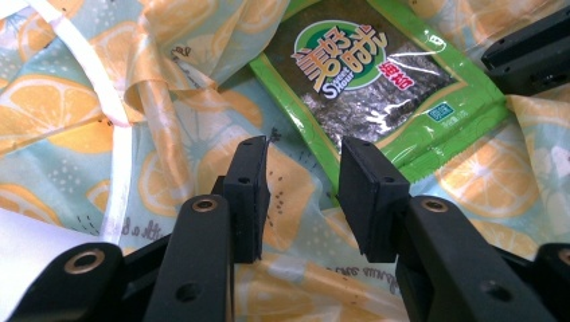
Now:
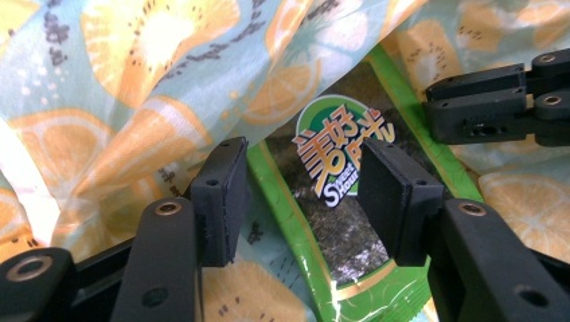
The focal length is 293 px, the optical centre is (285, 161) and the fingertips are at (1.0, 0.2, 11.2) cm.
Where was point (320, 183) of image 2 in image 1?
[319, 83]
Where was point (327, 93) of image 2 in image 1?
[319, 19]
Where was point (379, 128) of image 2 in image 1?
[371, 38]
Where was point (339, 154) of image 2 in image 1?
[334, 62]
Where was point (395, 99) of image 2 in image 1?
[386, 13]
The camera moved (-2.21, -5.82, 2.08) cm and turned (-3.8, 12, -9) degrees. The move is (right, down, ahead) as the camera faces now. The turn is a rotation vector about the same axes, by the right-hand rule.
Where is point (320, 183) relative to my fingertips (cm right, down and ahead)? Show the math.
Same point in image 1: (319, 83)
Lens distortion: small
With the camera's turn undone = (319, 83) rotated by (3.8, -12, 9) degrees = (271, 64)
Shift in y = 64 - 183 = -119 px
Pixels from centre = 64 - 161 = -97 px
Depth = (focal length × move down - pixels from centre × move ahead) / shift = (293 × (-5.82) - (-97) × 2.08) / (-119) = (-1705.26 - (-201.76)) / (-119) = -1503.5 / (-119) = 12.6 cm
Right of the camera = (x - centre x) × depth / focal length = (320 - 285) × 12.6 / 293 = 1.5 cm
Down from the camera = (y - centre y) × depth / focal length = (183 - 161) × 12.6 / 293 = 0.9 cm
From the fingertips = (right, down, depth) - fingertips = (1.5, 0.9, 12.6) - (1.0, 0.2, 11.2) = (0.5, 0.7, 1.4) cm
Between the fingers? maybe
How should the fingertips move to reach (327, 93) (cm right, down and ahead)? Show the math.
Same point in image 1: (319, 19)
Lens distortion: small
With the camera's turn undone = (319, 19) rotated by (3.8, -12, 9) degrees = (282, -2)
Shift in y = -2 - 93 = -95 px
Pixels from centre = -2 - 161 = -163 px
Depth = (focal length × move down - pixels from centre × move ahead) / shift = (293 × (-5.82) - (-163) × 2.08) / (-95) = (-1705.26 - (-339.04)) / (-95) = -1366.22 / (-95) = 14.4 cm
Right of the camera = (x - centre x) × depth / focal length = (327 - 285) × 14.4 / 293 = 2.1 cm
Down from the camera = (y - centre y) × depth / focal length = (93 - 161) × 14.4 / 293 = -3.3 cm
From the fingertips = (right, down, depth) - fingertips = (2.1, -3.3, 14.4) - (1.0, 0.2, 11.2) = (1.1, -3.5, 3.2) cm
Between the fingers? no
